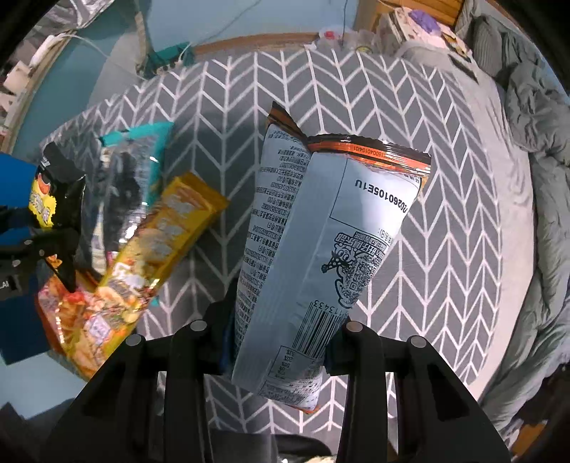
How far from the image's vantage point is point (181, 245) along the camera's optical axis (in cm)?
13.8

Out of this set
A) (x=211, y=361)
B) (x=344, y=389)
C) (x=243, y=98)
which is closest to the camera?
(x=211, y=361)

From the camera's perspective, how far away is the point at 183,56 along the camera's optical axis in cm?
85.2

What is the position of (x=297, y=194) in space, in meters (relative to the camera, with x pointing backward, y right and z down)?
(-0.073, 0.007, -0.012)

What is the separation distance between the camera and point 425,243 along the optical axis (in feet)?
0.50

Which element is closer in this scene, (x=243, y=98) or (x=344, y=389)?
(x=344, y=389)

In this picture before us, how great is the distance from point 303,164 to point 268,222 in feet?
0.08

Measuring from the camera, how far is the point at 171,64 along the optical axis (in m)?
0.86

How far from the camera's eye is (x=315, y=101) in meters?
0.17

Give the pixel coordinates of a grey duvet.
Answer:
(527, 142)

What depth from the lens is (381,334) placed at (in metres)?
0.15

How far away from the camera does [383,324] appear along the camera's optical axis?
5.95 inches

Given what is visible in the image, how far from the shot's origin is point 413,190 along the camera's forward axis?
6.4 centimetres

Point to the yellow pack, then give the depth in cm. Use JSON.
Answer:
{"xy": [157, 256], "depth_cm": 13.4}

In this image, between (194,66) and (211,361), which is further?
(194,66)

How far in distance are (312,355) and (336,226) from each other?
4.9 cm

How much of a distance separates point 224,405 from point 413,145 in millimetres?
295

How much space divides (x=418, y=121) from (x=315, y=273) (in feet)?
0.64

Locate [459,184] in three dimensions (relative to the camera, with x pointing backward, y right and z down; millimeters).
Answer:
(-153, 177, -45)
